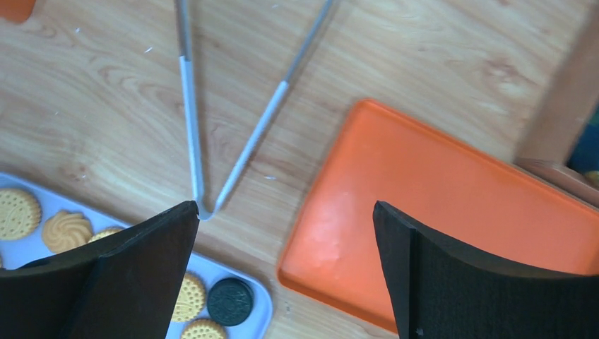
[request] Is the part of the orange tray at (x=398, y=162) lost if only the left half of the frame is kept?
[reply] yes
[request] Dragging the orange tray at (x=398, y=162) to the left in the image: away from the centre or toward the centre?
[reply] toward the centre
